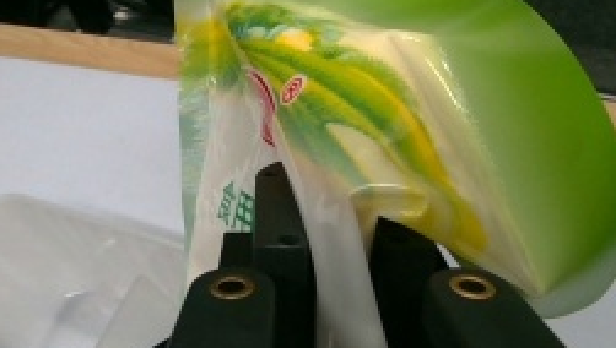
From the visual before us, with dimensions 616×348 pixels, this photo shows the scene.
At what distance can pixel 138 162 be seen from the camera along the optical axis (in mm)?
385

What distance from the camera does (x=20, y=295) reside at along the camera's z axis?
29.6 centimetres

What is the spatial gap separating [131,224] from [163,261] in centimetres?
11.8

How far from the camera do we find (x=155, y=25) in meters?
1.50

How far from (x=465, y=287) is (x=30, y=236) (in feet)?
0.87

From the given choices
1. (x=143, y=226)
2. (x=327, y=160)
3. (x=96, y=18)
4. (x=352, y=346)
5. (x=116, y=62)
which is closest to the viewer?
(x=352, y=346)

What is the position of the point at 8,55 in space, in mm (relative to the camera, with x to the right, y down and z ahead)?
(-294, -117, 506)

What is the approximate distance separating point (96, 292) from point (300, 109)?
0.827 ft

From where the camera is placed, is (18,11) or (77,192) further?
(18,11)

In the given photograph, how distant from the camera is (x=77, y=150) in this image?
402 mm

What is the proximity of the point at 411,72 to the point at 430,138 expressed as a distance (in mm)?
15

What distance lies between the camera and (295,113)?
0.405ft

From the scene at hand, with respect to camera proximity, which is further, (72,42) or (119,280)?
(72,42)

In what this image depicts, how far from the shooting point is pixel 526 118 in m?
0.12

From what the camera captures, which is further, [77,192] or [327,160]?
[77,192]

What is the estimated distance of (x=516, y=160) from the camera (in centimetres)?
11.7

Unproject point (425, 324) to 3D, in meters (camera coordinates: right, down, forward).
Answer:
(0.016, 0.020, 0.073)

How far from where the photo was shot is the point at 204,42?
168 mm

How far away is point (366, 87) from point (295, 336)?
6.1cm

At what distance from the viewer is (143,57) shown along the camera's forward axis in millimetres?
474

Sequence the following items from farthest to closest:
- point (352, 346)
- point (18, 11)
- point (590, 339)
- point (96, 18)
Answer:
point (96, 18) → point (18, 11) → point (590, 339) → point (352, 346)

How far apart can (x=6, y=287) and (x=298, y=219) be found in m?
0.26

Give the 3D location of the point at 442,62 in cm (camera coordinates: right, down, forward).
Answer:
(2.8, -2.3, 11.4)
